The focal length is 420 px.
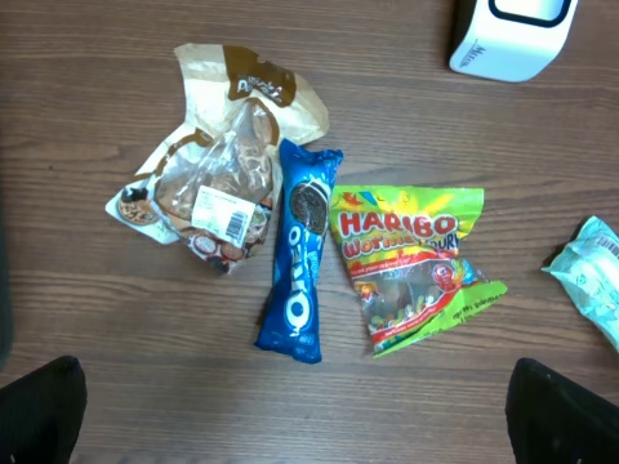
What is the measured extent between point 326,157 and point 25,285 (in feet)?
0.996

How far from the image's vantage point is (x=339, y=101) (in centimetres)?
42.1

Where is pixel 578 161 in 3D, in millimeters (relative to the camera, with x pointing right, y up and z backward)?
(278, 73, -444)

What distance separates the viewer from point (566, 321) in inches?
16.85

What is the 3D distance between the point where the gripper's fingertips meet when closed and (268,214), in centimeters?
27.4

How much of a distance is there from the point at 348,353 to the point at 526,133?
0.290 meters

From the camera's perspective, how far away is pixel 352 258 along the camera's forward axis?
1.294ft

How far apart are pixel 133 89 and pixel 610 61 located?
1.634ft

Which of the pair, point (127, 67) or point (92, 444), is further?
point (127, 67)

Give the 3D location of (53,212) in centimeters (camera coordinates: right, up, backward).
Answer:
(-24.1, 1.9, -38.1)

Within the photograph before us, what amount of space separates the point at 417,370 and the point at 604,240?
219 mm

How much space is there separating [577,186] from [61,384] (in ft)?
1.609

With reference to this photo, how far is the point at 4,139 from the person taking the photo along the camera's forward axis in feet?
1.253

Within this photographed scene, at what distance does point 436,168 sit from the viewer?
1.398 feet

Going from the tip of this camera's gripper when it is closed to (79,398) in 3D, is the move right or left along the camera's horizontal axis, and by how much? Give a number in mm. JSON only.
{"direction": "left", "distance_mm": 47}

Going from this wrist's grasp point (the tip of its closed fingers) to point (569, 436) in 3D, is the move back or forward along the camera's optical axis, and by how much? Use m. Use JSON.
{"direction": "back", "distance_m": 0.022}

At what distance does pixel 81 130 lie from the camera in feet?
1.281

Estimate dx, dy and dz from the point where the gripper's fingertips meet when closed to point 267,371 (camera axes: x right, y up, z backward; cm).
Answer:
(-3.4, -9.7, -29.7)

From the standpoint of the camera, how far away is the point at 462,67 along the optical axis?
428 millimetres

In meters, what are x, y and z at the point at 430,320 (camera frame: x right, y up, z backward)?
(0.112, -0.082, -0.395)

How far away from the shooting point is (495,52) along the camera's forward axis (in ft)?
1.299

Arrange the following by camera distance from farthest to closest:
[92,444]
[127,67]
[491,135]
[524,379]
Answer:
[491,135] > [127,67] > [92,444] > [524,379]

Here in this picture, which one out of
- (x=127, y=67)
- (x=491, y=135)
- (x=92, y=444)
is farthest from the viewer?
(x=491, y=135)

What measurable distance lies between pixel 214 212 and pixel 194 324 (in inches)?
4.49

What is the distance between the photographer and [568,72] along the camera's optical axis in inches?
17.77

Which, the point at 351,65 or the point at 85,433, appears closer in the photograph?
the point at 85,433
